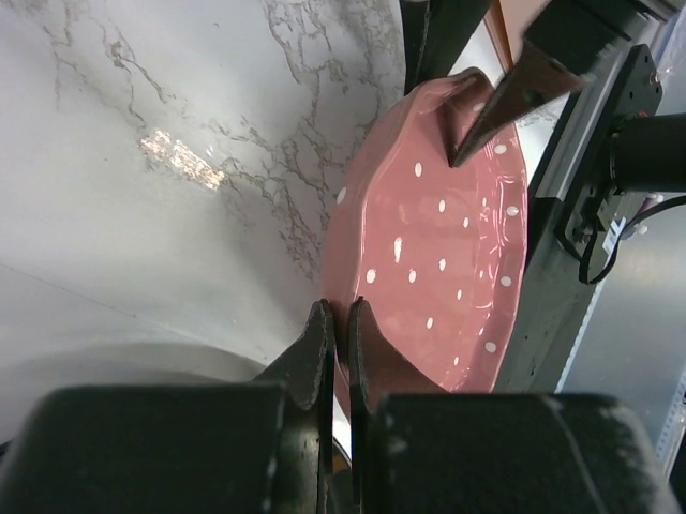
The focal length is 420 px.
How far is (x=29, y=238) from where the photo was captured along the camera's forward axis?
5.66 inches

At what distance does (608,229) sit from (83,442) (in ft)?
1.357

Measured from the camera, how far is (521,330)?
0.335 m

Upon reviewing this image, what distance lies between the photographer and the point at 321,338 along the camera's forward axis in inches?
4.10

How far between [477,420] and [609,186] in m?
0.397

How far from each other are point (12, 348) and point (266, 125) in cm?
12.9

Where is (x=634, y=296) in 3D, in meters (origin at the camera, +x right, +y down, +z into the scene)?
(0.313, 0.041, 0.457)

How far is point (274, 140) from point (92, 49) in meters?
0.075

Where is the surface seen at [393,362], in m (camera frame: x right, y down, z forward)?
(0.010, 0.022, 0.089)

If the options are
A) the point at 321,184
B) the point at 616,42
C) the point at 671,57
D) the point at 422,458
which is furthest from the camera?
the point at 671,57

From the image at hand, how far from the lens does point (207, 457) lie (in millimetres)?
31

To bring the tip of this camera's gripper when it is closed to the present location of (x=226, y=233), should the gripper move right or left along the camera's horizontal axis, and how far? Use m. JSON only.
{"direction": "left", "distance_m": 0.052}

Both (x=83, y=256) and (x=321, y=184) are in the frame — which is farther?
(x=321, y=184)

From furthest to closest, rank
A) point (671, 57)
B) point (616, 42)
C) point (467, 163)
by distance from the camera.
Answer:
1. point (671, 57)
2. point (467, 163)
3. point (616, 42)

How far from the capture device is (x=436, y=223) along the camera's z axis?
219 mm

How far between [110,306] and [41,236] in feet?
0.114

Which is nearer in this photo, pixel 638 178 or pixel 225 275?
pixel 225 275

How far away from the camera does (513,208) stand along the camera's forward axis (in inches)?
10.60

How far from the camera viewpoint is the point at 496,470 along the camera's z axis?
3.0cm

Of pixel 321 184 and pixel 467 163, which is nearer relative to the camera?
pixel 321 184

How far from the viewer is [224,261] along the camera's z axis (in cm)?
18.6

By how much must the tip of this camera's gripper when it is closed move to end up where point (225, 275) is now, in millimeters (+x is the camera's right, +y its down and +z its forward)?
(-53, -11, 38)

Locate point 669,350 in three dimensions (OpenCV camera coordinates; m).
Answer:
(0.427, 0.123, 0.552)

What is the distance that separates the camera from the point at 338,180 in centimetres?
21.5

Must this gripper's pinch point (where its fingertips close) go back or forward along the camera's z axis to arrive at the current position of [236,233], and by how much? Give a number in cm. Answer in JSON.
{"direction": "forward", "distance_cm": 3.8}

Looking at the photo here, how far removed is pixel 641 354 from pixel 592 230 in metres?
0.246

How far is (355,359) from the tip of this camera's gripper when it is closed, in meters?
0.057
